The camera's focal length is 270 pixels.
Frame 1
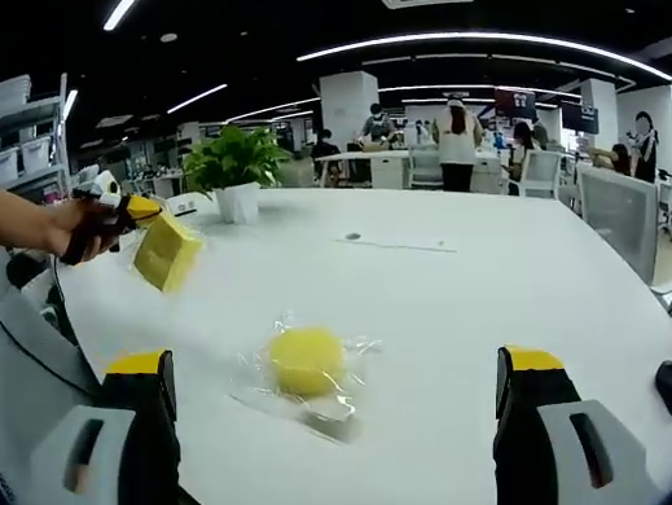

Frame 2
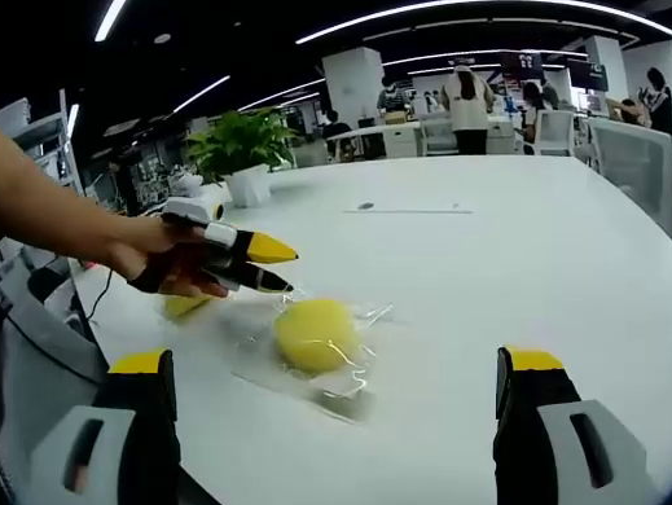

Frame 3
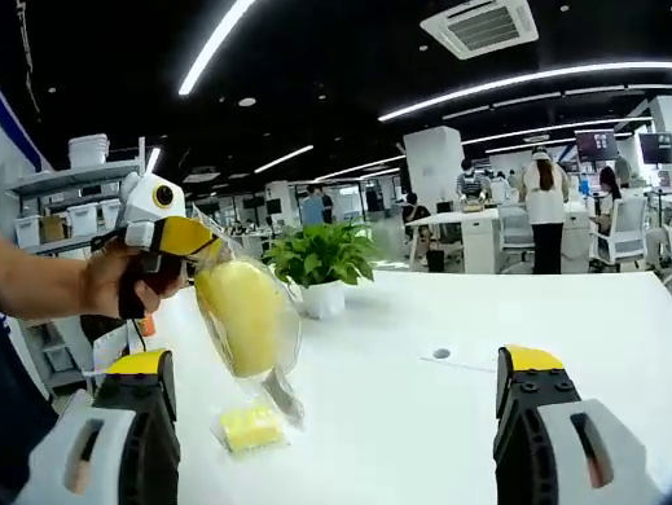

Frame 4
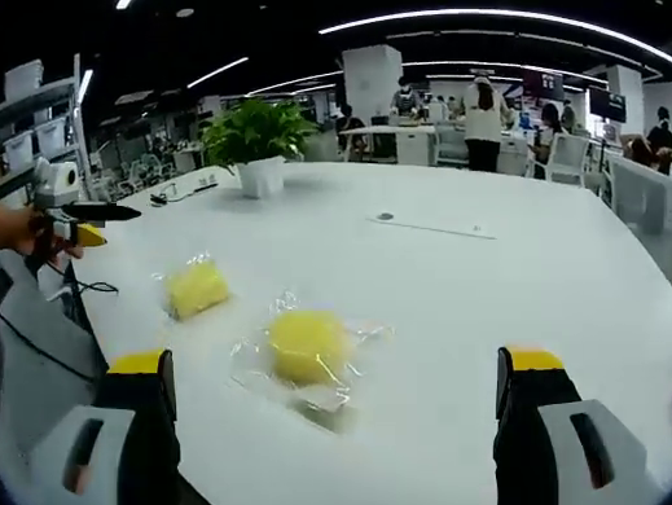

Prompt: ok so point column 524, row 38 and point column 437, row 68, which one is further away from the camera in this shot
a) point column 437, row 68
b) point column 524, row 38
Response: a)

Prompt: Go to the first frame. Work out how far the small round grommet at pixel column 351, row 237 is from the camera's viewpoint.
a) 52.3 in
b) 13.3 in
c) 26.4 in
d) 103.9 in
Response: c)

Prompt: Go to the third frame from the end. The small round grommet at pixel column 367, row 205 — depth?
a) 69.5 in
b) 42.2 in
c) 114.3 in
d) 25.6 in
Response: d)

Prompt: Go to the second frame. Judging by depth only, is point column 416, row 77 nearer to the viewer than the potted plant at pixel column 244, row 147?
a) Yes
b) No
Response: b)

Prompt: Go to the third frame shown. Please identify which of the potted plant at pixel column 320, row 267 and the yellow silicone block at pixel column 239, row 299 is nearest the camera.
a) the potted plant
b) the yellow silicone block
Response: b)

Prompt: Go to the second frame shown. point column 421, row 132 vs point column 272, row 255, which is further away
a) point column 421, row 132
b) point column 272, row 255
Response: a)

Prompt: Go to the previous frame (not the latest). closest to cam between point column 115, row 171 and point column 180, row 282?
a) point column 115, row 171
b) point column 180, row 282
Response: b)

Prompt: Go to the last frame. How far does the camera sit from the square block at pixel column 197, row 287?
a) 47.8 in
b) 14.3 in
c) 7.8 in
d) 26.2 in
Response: b)

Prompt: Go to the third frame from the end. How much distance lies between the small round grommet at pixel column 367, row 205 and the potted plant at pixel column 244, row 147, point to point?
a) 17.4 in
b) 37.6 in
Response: a)

